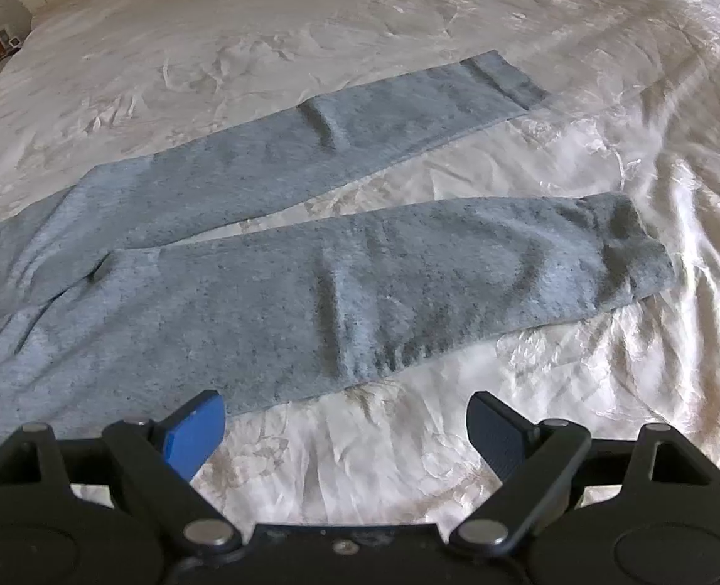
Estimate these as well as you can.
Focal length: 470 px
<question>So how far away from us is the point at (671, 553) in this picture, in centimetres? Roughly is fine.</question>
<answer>5</answer>
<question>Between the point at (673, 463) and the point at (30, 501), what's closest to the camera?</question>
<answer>point at (30, 501)</answer>
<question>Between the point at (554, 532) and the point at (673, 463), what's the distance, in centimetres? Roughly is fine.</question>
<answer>4</answer>
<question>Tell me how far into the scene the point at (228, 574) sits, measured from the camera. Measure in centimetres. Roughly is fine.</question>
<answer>5</answer>
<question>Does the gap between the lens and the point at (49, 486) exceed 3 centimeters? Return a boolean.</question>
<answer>true</answer>
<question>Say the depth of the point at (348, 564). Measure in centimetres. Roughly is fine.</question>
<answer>5</answer>
